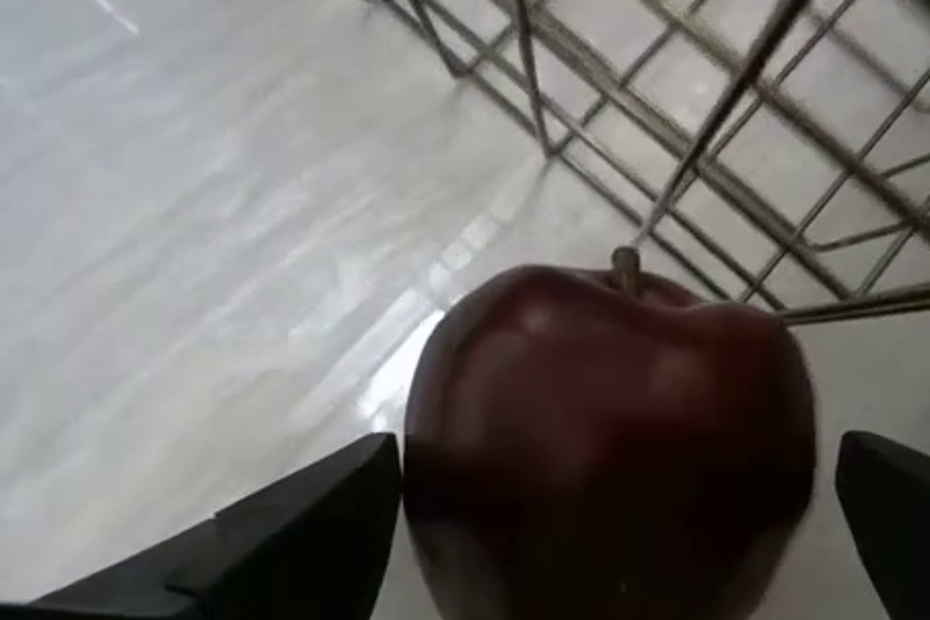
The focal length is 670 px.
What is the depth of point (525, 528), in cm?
9.3
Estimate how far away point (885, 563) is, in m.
0.09
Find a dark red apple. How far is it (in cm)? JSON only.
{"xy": [607, 478], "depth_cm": 9.1}
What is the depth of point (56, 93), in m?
0.15
